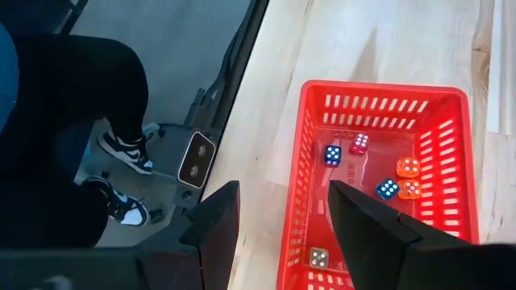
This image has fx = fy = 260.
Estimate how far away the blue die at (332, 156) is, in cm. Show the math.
Real size ≈ 1.7 cm
Opposite edges: (332, 145), (332, 165)
Size in pixels = 165 − 145 = 20 px
Distance from the camera = focal length × real size / size in pixels = 260 × 1.7 / 20 = 22.1 cm
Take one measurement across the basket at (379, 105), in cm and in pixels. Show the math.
Real size ≈ 11.5 cm
Opposite edges: (289, 184), (474, 184)
Size in pixels = 474 − 289 = 185 px
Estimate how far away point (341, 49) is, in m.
0.271
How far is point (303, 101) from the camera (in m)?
0.196
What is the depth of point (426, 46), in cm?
25.7
